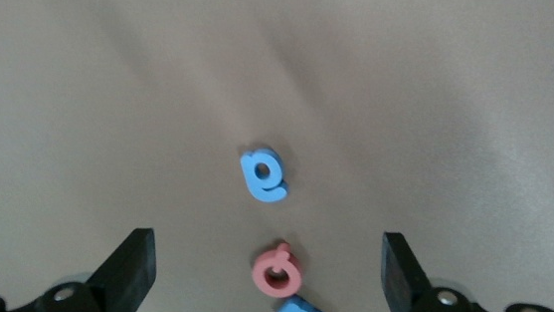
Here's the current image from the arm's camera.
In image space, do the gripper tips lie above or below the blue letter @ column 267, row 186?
below
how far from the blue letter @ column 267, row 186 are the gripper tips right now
74 mm
